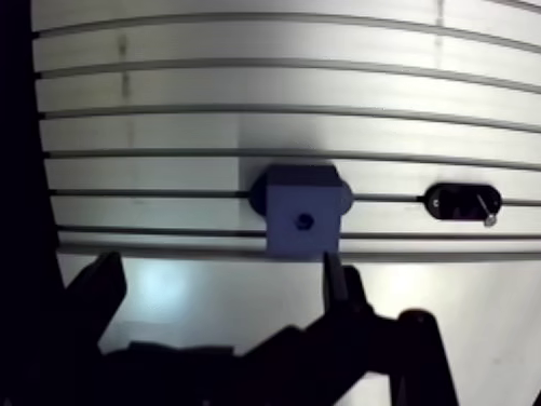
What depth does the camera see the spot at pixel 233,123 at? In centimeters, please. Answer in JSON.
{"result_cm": 44.5}
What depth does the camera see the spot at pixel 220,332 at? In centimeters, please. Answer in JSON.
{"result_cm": 54.3}
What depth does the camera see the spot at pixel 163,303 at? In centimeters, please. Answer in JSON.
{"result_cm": 52.6}
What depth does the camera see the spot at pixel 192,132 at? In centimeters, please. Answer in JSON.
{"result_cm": 44.9}
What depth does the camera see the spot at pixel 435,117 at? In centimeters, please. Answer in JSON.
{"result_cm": 44.1}
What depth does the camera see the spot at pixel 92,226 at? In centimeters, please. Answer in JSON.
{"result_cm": 50.4}
